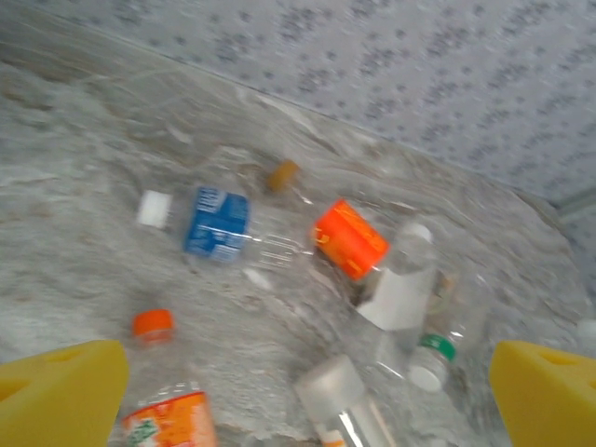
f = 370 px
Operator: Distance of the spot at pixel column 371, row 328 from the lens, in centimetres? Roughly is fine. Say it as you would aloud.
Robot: Forty-two centimetres.
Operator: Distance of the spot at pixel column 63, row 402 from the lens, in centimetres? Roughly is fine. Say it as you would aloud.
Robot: Seven centimetres.
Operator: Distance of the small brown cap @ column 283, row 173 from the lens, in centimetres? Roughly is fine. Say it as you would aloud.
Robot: Forty centimetres.
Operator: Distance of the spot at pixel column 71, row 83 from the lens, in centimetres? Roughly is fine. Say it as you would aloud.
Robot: Thirty-seven centimetres.
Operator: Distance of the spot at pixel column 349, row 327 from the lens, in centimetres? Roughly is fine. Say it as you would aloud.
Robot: Forty-one centimetres.
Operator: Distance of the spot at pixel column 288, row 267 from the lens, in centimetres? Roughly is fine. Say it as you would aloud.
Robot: Forty centimetres.
